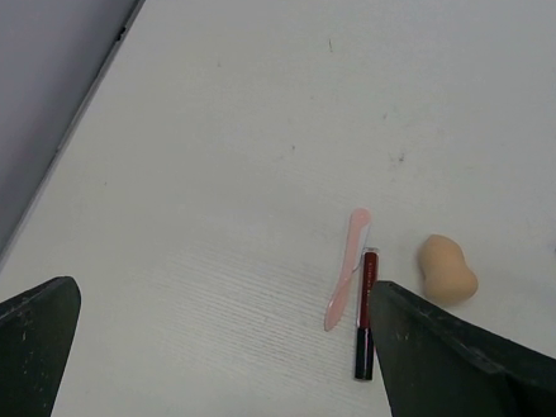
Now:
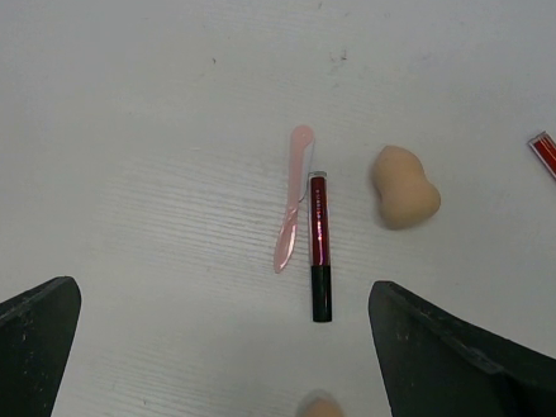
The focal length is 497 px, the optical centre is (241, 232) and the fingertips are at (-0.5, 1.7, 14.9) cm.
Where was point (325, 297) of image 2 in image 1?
[367, 358]
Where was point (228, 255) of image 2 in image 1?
[285, 309]
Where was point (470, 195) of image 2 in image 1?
[503, 287]
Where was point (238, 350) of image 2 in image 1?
[283, 395]
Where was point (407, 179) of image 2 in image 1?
[448, 260]
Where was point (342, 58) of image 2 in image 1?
[400, 159]
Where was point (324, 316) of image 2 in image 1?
[365, 374]
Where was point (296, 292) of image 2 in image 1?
[342, 350]
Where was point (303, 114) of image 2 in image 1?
[362, 200]
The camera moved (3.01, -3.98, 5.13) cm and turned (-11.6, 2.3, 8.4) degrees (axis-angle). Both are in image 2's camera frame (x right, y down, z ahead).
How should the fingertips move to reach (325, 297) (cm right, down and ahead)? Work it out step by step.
In image 1: (367, 358)
Lens distortion: small
Without the rotation = (367, 358) rotated by (11.6, -2.3, -8.4) degrees = (352, 237)
Shift in y = 237 - 297 = -60 px
Pixels from centre = 237 - 232 = 5 px
Depth = (focal length · move down - pixels from centre · move ahead) / shift = (497 · (-3.98) - 5 · 5.13) / (-60) = (-1978.06 - 25.65) / (-60) = -2003.71 / (-60) = 33.4 cm
Right of the camera = (x - centre x) · depth / focal length = (325 - 241) · 33.4 / 497 = 5.6 cm
Down from the camera = (y - centre y) · depth / focal length = (297 - 232) · 33.4 / 497 = 4.4 cm
Offset = (right, down, depth) - fingertips = (5.6, 4.4, 33.4) - (-0.5, 1.7, 14.9) = (6.1, 2.7, 18.5) cm
Would the fingertips close on that exact spot? no
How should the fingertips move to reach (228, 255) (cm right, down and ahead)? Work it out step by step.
In image 1: (285, 309)
Lens distortion: small
Without the rotation = (285, 309) rotated by (11.6, -2.3, -8.4) degrees = (268, 202)
Shift in y = 202 - 255 = -53 px
Pixels from centre = 202 - 232 = -30 px
Depth = (focal length · move down - pixels from centre · move ahead) / shift = (497 · (-3.98) - (-30) · 5.13) / (-53) = (-1978.06 - (-153.9)) / (-53) = -1824.16 / (-53) = 34.4 cm
Right of the camera = (x - centre x) · depth / focal length = (228 - 241) · 34.4 / 497 = -0.9 cm
Down from the camera = (y - centre y) · depth / focal length = (255 - 232) · 34.4 / 497 = 1.6 cm
Offset = (right, down, depth) - fingertips = (-0.9, 1.6, 34.4) - (-0.5, 1.7, 14.9) = (-0.4, -0.1, 19.5) cm
Would the fingertips close on that exact spot? no
